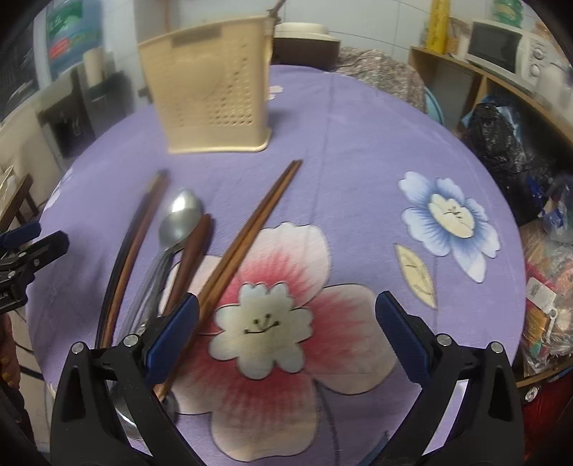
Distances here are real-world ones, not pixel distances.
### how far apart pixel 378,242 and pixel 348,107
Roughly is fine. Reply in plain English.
Around 11 inches, point to point.

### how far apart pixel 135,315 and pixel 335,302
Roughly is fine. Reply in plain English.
Around 6 inches, point to point.

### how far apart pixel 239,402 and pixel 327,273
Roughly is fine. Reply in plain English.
Around 4 inches, point to point.

